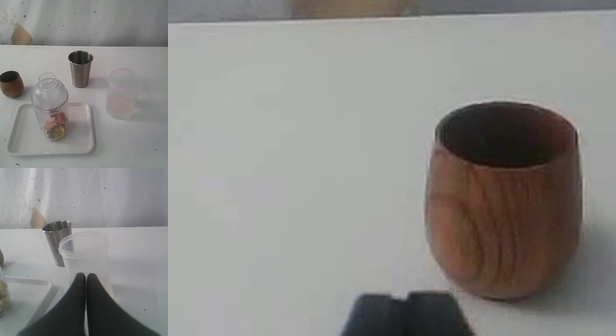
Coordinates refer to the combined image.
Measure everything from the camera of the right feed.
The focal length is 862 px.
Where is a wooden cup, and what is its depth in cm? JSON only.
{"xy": [504, 199], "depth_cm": 37.0}
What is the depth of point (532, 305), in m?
0.41
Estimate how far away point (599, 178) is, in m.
0.51
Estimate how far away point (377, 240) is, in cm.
45.9
